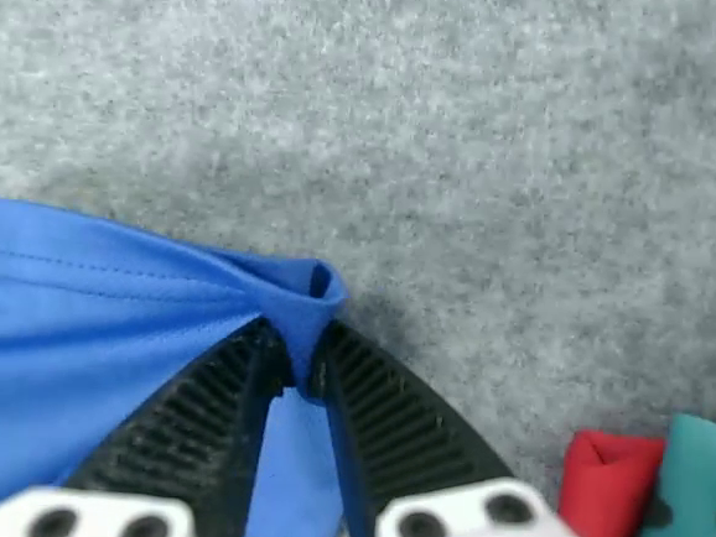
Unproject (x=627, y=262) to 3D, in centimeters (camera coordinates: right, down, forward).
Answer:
(6.4, -0.1, 13.8)

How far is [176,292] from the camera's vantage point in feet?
0.439

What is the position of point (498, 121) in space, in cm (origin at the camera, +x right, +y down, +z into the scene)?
(3.3, -3.5, 13.4)

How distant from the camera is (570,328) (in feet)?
0.462

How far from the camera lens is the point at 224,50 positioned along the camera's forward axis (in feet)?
0.439

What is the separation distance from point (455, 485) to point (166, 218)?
9.5 cm

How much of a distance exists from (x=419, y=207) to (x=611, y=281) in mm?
49

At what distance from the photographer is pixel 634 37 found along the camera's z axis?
130 mm

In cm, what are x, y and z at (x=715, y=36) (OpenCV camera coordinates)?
(8.1, -5.3, 12.9)

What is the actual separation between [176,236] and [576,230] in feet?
0.322

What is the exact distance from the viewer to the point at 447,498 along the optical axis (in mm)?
80

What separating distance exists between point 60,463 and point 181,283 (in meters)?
0.057

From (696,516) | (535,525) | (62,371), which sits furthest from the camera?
(62,371)

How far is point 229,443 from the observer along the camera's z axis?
92mm

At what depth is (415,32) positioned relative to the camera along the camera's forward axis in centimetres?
13.2

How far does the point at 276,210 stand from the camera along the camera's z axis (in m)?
0.139

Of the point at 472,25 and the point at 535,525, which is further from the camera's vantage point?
the point at 472,25

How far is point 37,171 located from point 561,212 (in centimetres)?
13.0

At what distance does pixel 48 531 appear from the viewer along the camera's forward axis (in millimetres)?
73

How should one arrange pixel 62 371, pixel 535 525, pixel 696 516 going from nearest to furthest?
pixel 535 525 < pixel 696 516 < pixel 62 371

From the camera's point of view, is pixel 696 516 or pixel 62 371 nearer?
pixel 696 516
